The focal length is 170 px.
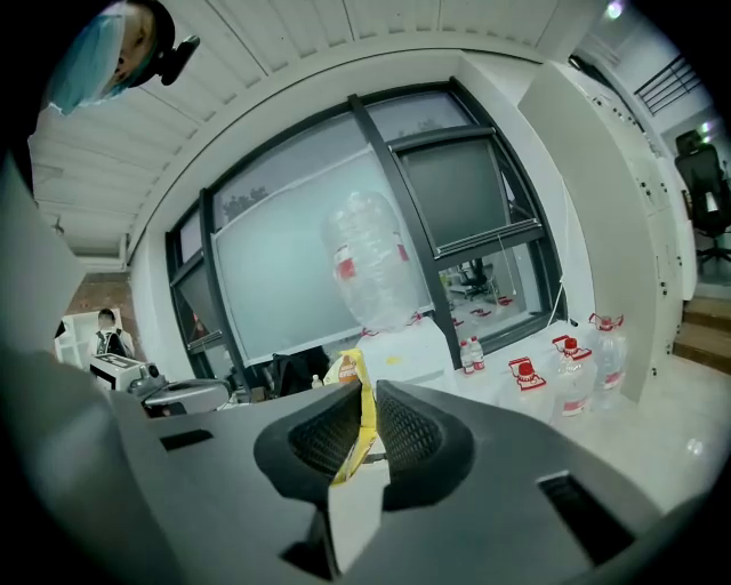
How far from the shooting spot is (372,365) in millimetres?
511

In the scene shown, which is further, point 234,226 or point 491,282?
point 234,226

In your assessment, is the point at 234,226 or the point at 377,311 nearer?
the point at 377,311

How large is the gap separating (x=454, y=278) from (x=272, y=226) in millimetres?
1500

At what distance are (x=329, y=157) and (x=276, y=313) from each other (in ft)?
4.463

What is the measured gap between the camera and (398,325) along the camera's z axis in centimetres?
53.2

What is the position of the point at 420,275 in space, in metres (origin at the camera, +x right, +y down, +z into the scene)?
(0.360, -0.102, 1.113)

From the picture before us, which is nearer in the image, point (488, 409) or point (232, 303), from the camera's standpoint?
point (488, 409)

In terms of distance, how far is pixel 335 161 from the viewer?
118.6 centimetres

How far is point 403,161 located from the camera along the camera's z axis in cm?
106.2

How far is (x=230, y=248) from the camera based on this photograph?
1.374 metres

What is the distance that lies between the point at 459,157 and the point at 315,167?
44.93 inches

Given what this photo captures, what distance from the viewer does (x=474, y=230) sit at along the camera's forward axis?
1036mm

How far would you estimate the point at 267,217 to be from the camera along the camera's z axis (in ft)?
4.225

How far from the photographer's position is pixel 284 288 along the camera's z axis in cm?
128.3

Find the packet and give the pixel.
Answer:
[368,413]

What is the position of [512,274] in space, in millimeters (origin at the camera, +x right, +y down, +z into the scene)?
(1200, -136, 1174)

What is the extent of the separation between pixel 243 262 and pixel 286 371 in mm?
1019
